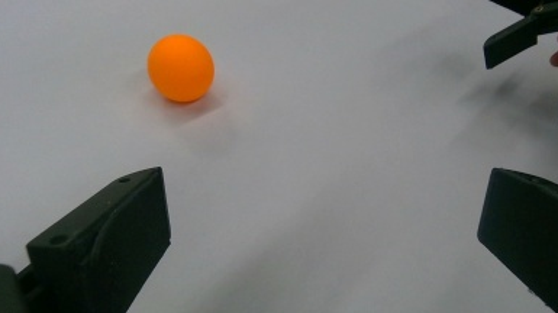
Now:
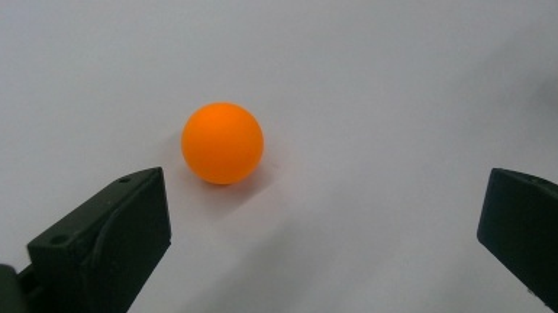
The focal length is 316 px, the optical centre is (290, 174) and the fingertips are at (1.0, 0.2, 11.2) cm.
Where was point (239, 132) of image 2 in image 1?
[194, 59]
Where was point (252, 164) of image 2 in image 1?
[206, 86]
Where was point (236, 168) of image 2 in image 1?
[193, 88]
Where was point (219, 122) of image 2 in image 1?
[178, 48]
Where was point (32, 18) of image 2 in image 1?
out of view
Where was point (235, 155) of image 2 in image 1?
[191, 74]
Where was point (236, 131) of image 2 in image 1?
[192, 58]
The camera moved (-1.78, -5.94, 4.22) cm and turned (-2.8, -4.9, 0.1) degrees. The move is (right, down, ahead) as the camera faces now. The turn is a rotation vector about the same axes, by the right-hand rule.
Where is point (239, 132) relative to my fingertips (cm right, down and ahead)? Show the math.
Match in image 1: (194, 59)
Lens distortion: small
Without the rotation = (194, 59) rotated by (2.8, 4.9, -0.1) degrees = (221, 44)
Shift in y = 44 − 132 = -88 px
Pixels from centre = 44 − 174 = -130 px
Depth = (focal length × move down − pixels from centre × move ahead) ÷ shift = (316 × (-5.94) − (-130) × 4.22) ÷ (-88) = (-1877.04 − (-548.6)) ÷ (-88) = -1328.44 ÷ (-88) = 15.1 cm
Right of the camera = (x − centre x) × depth ÷ focal length = (239 − 290) × 15.1 ÷ 316 = -2.4 cm
Down from the camera = (y − centre y) × depth ÷ focal length = (132 − 174) × 15.1 ÷ 316 = -2.0 cm
Offset = (right, down, depth) − fingertips = (-2.4, -2.0, 15.1) − (1.0, 0.2, 11.2) = (-3.4, -2.2, 3.9) cm
Would the fingertips close on that exact spot? no
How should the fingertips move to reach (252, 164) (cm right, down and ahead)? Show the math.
Match in image 1: (206, 86)
Lens distortion: small
Without the rotation = (206, 86) rotated by (2.8, 4.9, -0.1) degrees = (233, 71)
Shift in y = 71 − 164 = -93 px
Pixels from centre = 71 − 174 = -103 px
Depth = (focal length × move down − pixels from centre × move ahead) ÷ shift = (316 × (-5.94) − (-103) × 4.22) ÷ (-93) = (-1877.04 − (-434.66)) ÷ (-93) = -1442.38 ÷ (-93) = 15.5 cm
Right of the camera = (x − centre x) × depth ÷ focal length = (252 − 290) × 15.5 ÷ 316 = -1.9 cm
Down from the camera = (y − centre y) × depth ÷ focal length = (164 − 174) × 15.5 ÷ 316 = -0.5 cm
Offset = (right, down, depth) − fingertips = (-1.9, -0.5, 15.5) − (1.0, 0.2, 11.2) = (-2.9, -0.7, 4.3) cm
Would the fingertips close on that exact spot? no
